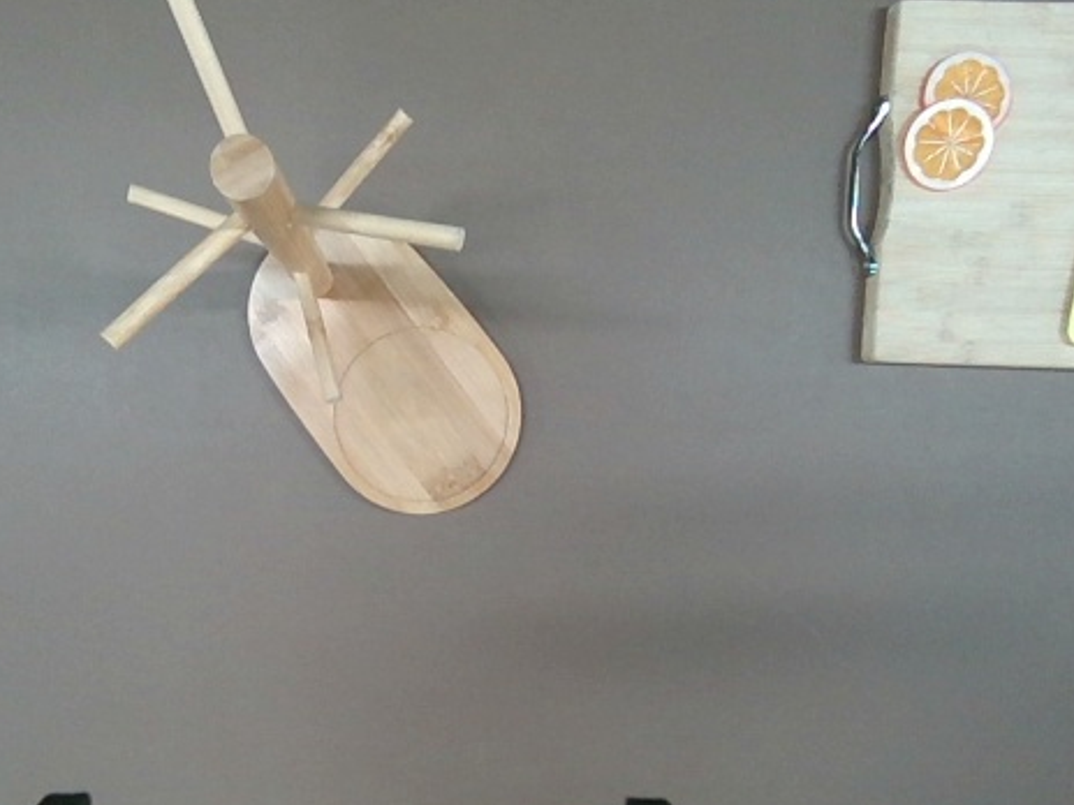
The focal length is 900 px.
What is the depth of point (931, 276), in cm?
60.9
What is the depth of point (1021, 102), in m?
0.60
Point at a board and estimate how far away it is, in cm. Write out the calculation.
Position in the image: (970, 287)
Edges: (1004, 367), (1012, 4)
Apparent size = sqrt((1012 - 1004)^2 + (367 - 4)^2) = 363 px
Real size: about 23.9 cm
Depth = focal length * real size / apparent size = 900 * 23.9 / 363 = 59.3 cm
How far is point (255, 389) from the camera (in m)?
0.63
